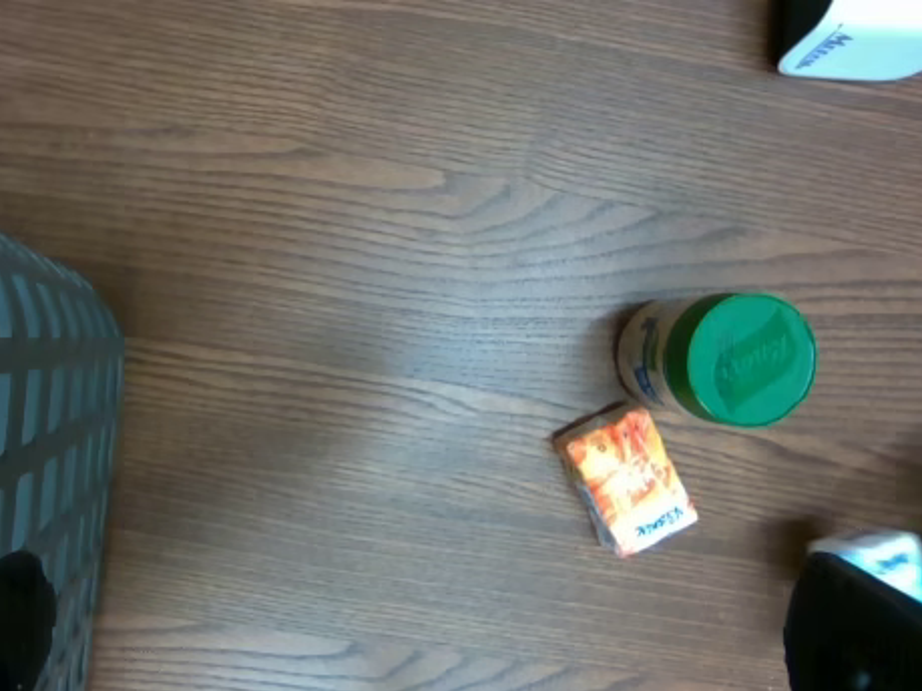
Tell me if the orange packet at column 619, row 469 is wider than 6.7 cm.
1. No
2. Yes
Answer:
1
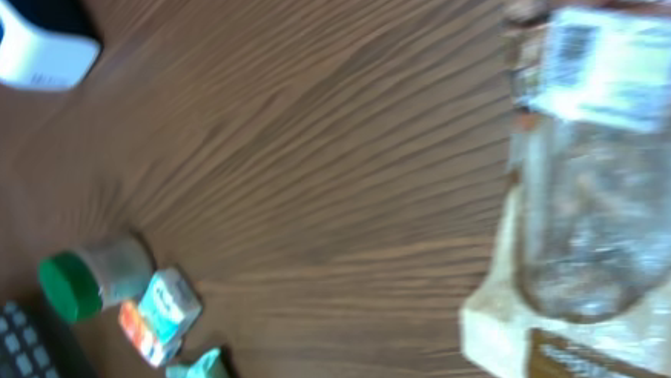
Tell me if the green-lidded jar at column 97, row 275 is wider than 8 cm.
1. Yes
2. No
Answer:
2
